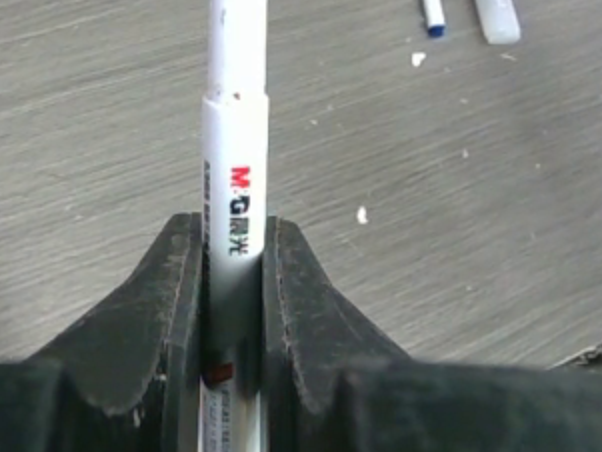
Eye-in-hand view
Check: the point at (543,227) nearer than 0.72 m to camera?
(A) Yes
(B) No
(A)
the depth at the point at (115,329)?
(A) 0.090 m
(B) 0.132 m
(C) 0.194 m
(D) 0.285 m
(A)
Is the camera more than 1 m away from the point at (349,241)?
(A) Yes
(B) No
(B)
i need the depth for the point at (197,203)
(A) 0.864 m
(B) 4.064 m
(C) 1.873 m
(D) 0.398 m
(D)
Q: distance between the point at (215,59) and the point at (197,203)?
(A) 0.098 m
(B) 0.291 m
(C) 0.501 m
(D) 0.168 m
(B)
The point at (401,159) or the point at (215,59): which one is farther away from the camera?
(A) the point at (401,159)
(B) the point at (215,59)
(A)
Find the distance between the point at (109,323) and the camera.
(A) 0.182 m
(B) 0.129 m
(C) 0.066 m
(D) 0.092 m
(D)
